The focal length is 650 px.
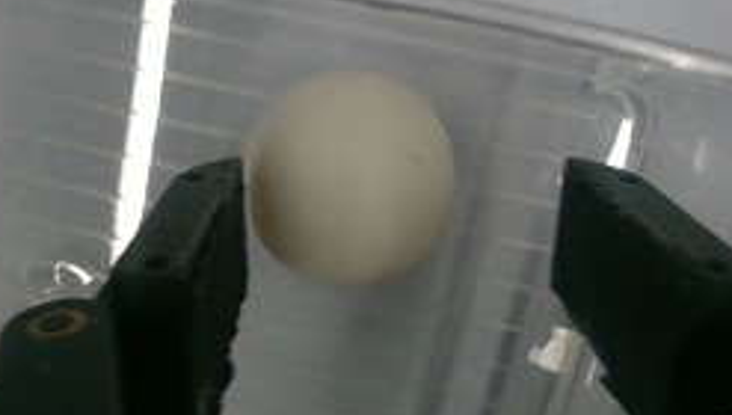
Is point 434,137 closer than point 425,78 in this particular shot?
Yes

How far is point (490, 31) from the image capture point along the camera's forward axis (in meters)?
0.139

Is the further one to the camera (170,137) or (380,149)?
(170,137)

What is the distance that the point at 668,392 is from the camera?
0.077m

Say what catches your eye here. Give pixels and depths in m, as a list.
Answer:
- small white ball (348,173): 0.109 m

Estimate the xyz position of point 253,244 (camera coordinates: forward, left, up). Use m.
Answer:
(0.158, 0.028, -0.009)

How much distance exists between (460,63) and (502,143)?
0.067 ft

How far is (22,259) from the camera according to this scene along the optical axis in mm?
163

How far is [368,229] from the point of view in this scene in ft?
0.418

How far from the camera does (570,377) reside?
0.163 metres

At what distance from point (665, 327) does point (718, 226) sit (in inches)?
3.37

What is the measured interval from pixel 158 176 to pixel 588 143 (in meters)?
0.100

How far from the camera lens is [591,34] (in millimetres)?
138

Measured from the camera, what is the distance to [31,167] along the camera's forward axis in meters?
0.155

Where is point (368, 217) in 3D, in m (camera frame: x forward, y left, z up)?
(0.127, 0.000, -0.002)

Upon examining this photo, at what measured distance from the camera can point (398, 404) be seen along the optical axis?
0.553 feet

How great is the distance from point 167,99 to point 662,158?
0.114 m

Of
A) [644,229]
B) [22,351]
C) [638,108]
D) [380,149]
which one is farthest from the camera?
[638,108]
